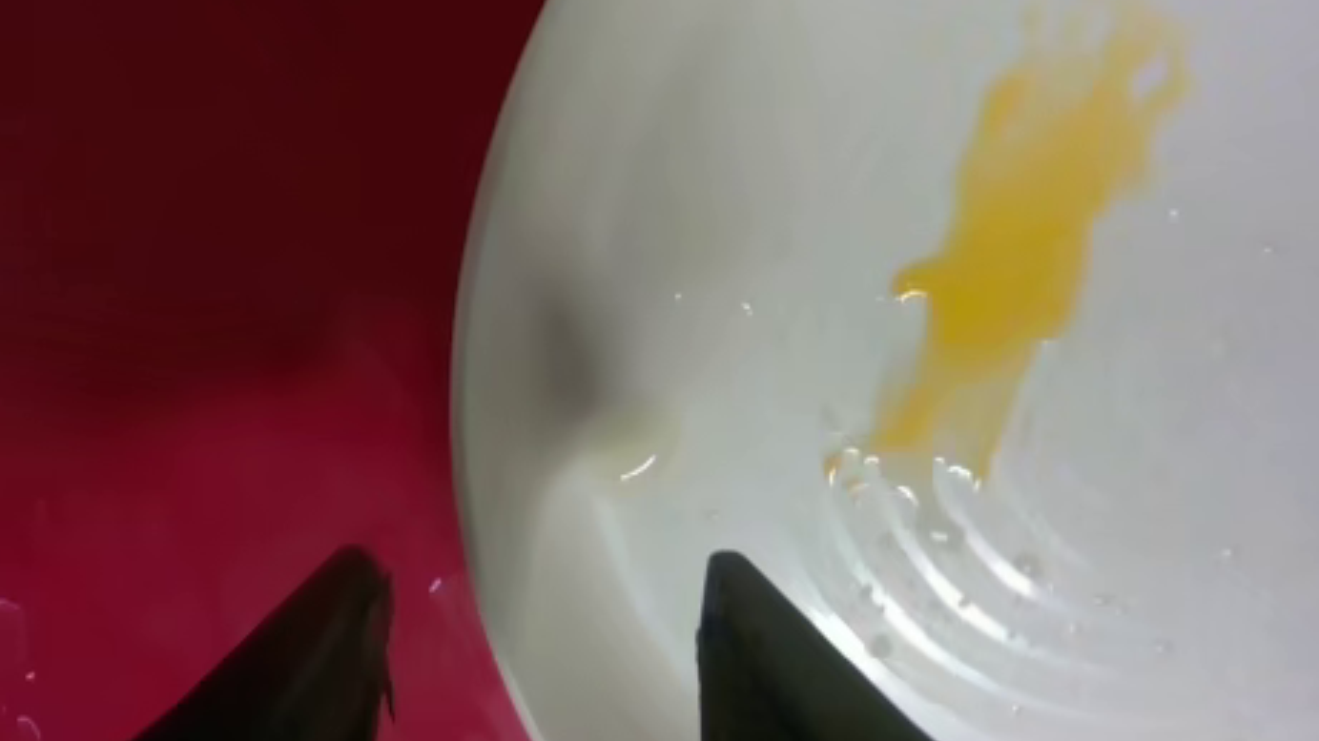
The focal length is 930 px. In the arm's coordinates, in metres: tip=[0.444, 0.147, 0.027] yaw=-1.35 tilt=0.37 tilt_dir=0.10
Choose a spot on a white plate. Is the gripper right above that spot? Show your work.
White plate: at (1177, 610)
Where the gripper would land: (528, 544)
Gap right in the image ≈ 0.086 m
Gap up in the image ≈ -0.013 m
Image right, in the arm's axes = (cos(yaw), sin(yaw)) = (cos(-1.35), sin(-1.35)) = (0.219, -0.976)
Image up, in the arm's axes = (-sin(yaw), cos(yaw)) = (0.976, 0.219)
Move = gap right × image right + gap up × image up = 0.086 × (0.219, -0.976) + (-0.013) × (0.976, 0.219) = (0.006, -0.087) m
Goal = tip + move = (0.444, 0.147) + (0.006, -0.087) = (0.450, 0.060) m
Length of the move = √(0.006² + (-0.087)²) = 0.087 m
Lined up (within 0.02 m)? 0.087 ≥ 0.02, so no
